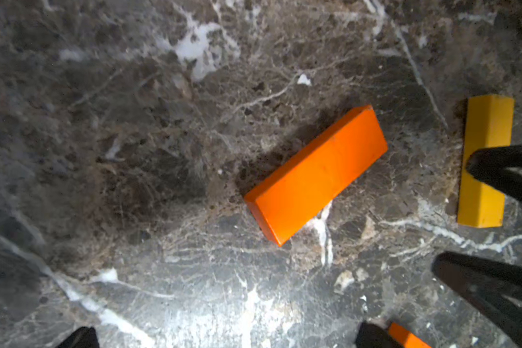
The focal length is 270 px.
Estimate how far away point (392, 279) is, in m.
0.191
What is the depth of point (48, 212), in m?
0.116
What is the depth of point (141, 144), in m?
0.127
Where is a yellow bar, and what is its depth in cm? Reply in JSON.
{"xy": [491, 109], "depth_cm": 19.0}
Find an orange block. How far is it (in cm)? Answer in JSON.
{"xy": [289, 197], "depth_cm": 14.1}
